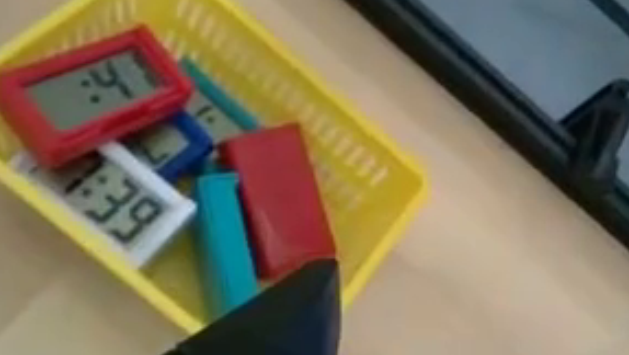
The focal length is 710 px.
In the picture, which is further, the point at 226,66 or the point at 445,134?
the point at 445,134

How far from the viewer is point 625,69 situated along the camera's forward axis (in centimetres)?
168.5

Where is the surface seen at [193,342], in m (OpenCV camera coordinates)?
(-0.012, 0.018, 0.080)

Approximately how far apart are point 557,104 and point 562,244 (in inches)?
50.17

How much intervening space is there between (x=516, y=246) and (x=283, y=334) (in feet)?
1.024

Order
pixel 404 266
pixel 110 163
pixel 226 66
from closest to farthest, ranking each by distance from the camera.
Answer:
pixel 110 163 → pixel 226 66 → pixel 404 266

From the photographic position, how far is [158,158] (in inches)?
11.88

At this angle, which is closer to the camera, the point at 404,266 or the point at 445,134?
the point at 404,266

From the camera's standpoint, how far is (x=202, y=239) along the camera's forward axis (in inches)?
11.73

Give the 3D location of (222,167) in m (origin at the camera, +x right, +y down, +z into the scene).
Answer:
(-0.037, -0.004, 0.312)

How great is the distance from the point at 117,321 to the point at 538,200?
0.224 metres

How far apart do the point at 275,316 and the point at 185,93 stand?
0.218 meters

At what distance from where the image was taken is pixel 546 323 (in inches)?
14.16

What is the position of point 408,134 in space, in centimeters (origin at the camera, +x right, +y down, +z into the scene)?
(5.2, -2.3, 37.8)

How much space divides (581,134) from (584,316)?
0.347 feet

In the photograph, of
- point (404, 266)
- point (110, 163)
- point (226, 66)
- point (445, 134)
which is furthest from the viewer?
point (445, 134)

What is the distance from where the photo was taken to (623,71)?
167.8 cm

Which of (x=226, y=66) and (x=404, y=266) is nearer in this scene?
(x=226, y=66)

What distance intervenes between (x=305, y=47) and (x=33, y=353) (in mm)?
191

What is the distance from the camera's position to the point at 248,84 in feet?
1.069

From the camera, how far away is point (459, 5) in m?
1.582

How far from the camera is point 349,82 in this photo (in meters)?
0.379

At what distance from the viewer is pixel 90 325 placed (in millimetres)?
299
